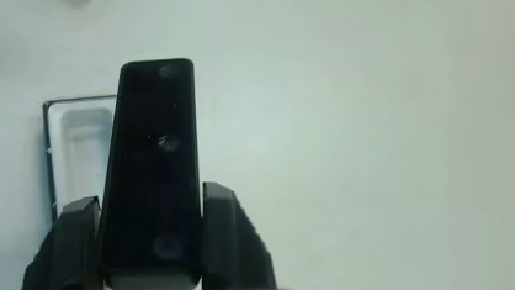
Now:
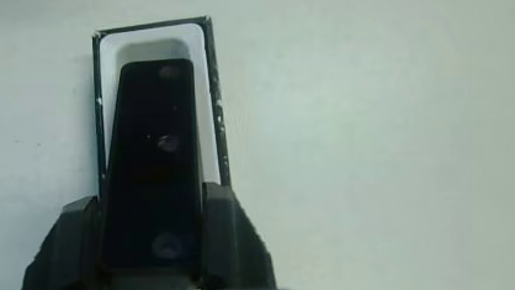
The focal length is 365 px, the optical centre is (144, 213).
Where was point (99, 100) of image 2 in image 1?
[48, 150]
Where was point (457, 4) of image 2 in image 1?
[294, 86]
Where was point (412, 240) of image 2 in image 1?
[270, 246]
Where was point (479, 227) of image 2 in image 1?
[312, 236]
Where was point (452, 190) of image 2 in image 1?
[294, 212]
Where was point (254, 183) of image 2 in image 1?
hidden
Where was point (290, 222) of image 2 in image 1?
hidden
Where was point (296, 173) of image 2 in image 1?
hidden
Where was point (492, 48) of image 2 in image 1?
[317, 116]
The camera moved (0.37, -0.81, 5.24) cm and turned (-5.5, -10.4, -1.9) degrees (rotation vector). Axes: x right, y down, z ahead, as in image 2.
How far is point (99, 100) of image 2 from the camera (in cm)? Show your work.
Same point in image 1: (48, 150)
Lens distortion: small
Corrected for the turn = (48, 150) rotated by (5.5, 10.4, 1.9) degrees = (118, 114)
Shift in x = 118 - 99 = 19 px
Pixels from centre = 118 - 144 = -26 px
Depth = (focal length × move right - pixels from centre × move ahead) / shift = (365 × 0.37 - (-26) × 5.24) / 19 = (135.05 - (-136.24)) / 19 = 271.29 / 19 = 14.3 cm
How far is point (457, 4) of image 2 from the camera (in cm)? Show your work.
Same point in image 1: (294, 86)
Lens distortion: too large to triangulate
Depth ≈ 16.1 cm
